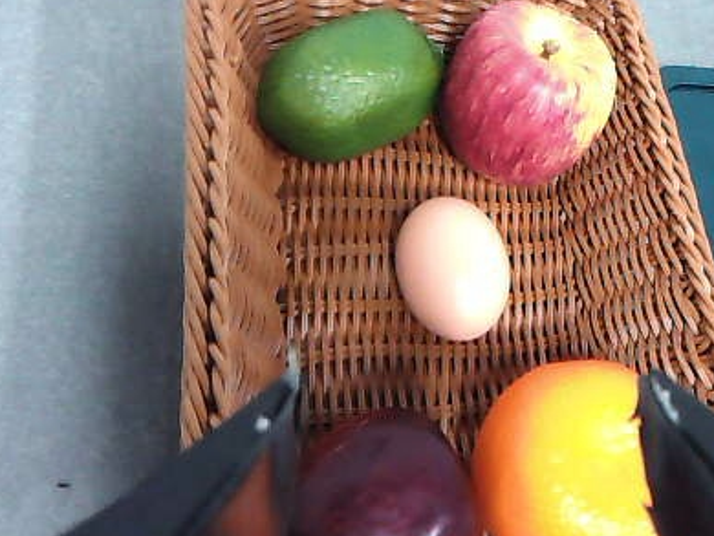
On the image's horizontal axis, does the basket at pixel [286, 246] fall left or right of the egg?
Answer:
left
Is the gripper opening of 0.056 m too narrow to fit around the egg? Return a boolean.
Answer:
false
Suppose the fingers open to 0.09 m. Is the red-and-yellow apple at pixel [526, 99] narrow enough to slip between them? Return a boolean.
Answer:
true
